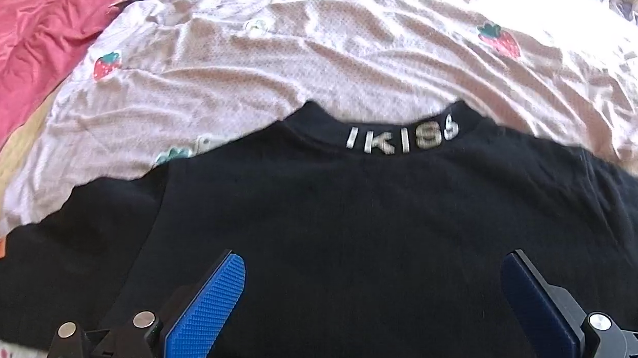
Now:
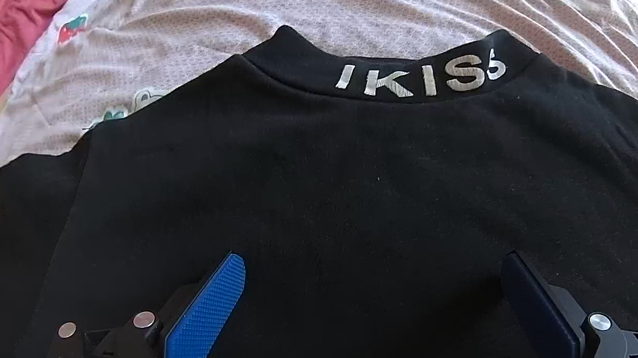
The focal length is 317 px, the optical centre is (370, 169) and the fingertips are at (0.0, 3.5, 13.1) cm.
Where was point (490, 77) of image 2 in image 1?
[446, 137]
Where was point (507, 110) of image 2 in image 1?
[455, 158]
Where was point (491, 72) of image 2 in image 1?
[447, 132]
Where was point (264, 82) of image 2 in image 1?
[299, 140]
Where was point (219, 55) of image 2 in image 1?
[259, 113]
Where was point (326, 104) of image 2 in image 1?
[340, 155]
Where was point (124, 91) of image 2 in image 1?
[185, 134]
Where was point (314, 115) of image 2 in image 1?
[333, 162]
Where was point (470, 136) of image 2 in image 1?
[429, 176]
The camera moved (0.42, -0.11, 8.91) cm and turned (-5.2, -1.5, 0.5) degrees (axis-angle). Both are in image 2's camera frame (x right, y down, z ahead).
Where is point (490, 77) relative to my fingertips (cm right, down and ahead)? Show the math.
Match in image 1: (446, 137)
Lens distortion: too large to triangulate
Depth by eye ~ 15.3 cm
Right of the camera ~ 6.3 cm
Down from the camera ~ -4.8 cm
From the fingertips = (right, down, depth) - fingertips = (6.3, -4.8, 15.3) - (0.0, 3.5, 13.1) = (6.3, -8.3, 2.2) cm
Between the fingers? no
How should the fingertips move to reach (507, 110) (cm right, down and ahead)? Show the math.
Match in image 1: (455, 158)
Lens distortion: too large to triangulate
Depth by eye ~ 14.3 cm
Right of the camera ~ 6.7 cm
Down from the camera ~ -2.9 cm
From the fingertips = (right, down, depth) - fingertips = (6.7, -2.9, 14.3) - (0.0, 3.5, 13.1) = (6.7, -6.4, 1.2) cm
Between the fingers? no
